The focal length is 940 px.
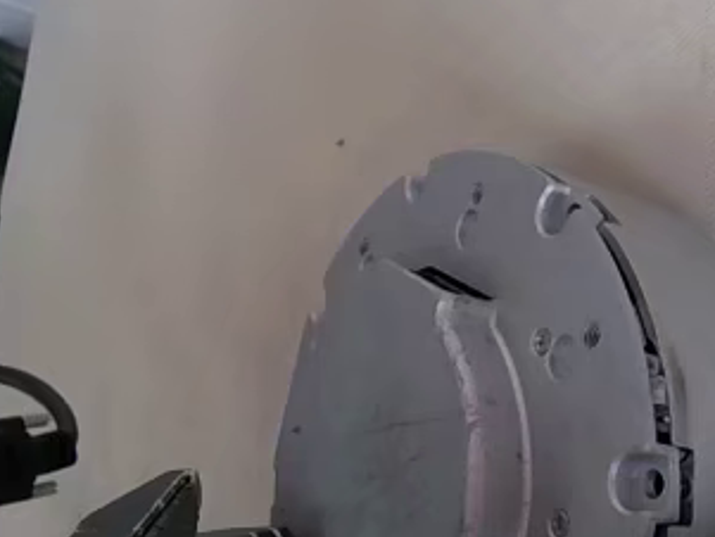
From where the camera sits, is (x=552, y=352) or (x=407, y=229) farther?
(x=407, y=229)

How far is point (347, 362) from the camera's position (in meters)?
0.14

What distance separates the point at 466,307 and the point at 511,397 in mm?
14

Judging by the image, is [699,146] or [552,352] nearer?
[552,352]

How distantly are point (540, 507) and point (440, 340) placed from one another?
0.02m

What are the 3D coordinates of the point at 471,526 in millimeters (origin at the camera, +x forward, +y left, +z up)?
(101, -13, -29)

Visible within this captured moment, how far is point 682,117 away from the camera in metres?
0.14

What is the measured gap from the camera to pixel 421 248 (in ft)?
0.43

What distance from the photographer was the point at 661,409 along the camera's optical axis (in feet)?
0.29

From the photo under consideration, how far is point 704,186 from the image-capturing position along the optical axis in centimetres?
13.8

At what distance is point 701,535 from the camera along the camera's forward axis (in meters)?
0.09

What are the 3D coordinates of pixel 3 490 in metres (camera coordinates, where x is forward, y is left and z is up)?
(0.204, 0.078, -0.049)

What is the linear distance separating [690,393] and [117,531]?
0.06m

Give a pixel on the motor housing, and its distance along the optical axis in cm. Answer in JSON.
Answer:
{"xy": [687, 509], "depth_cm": 8.6}

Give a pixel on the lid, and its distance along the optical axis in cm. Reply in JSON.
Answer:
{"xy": [428, 533], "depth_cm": 11.0}

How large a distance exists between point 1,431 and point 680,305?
0.17 m

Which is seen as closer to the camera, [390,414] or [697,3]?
[390,414]

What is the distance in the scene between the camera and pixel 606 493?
9.0 centimetres

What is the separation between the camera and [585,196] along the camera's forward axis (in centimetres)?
10.5
